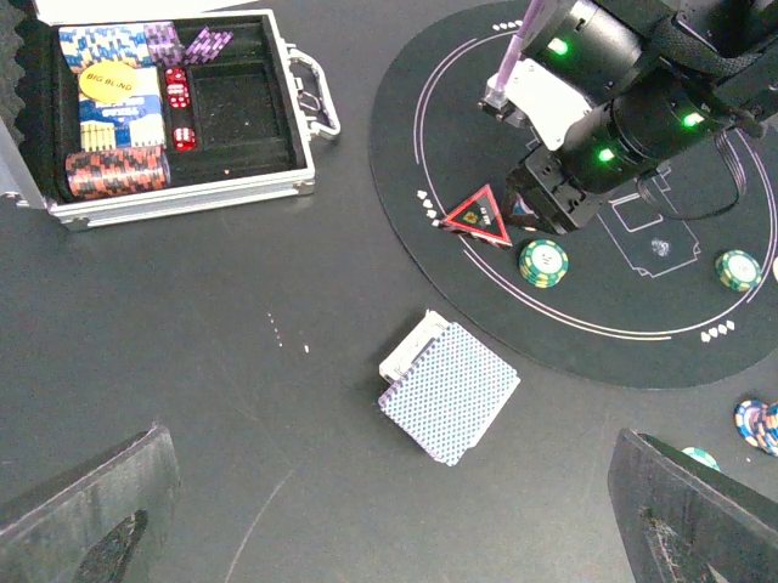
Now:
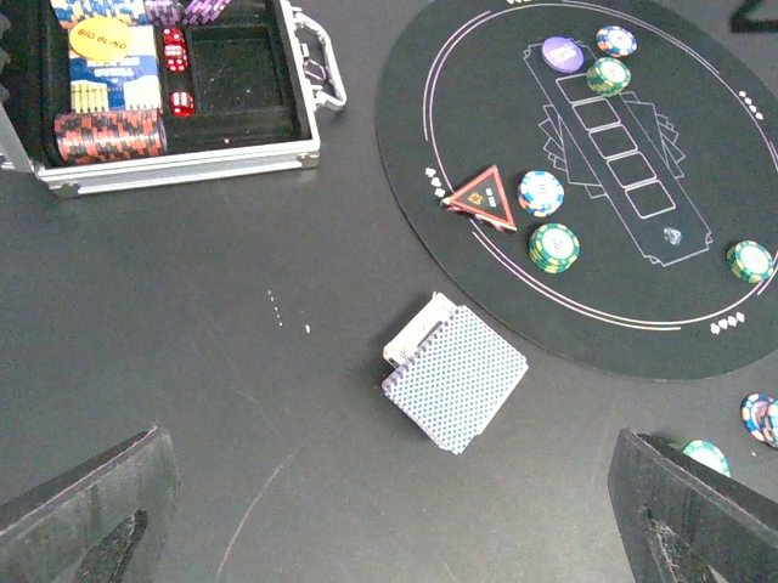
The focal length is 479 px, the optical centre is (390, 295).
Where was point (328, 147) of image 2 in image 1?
[323, 173]
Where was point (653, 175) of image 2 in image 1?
[639, 190]
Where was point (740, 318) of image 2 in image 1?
[730, 326]
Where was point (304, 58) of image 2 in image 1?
[299, 91]
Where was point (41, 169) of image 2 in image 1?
[54, 205]
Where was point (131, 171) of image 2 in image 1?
[137, 204]
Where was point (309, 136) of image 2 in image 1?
[304, 165]
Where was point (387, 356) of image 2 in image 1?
[383, 373]
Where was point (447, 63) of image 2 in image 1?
[437, 89]
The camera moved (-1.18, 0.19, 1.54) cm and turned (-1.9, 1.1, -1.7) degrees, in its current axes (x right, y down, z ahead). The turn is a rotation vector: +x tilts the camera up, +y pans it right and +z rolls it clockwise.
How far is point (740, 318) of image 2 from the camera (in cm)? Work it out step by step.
In image 1: (730, 326)
Lens distortion: small
Without the rotation = (730, 326) rotated by (1.9, -1.1, 1.7) degrees = (715, 320)
Parallax in x = 715 - 740 = -25 px
Pixels from centre = 715 - 390 = 325 px
Depth = (focal length * move right - pixels from centre * move ahead) / parallax = (479 * (-1.18) - 325 * 1.54) / (-25) = (-565.22 - 500.5) / (-25) = -1065.72 / (-25) = 42.6 cm
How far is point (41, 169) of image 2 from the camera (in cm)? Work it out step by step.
In image 1: (54, 205)
Lens distortion: small
Without the rotation = (54, 205) rotated by (1.9, -1.1, 1.7) degrees = (41, 177)
Parallax in y = 177 - 169 = 8 px, too small to triangulate
Estimated depth: about 33.9 cm
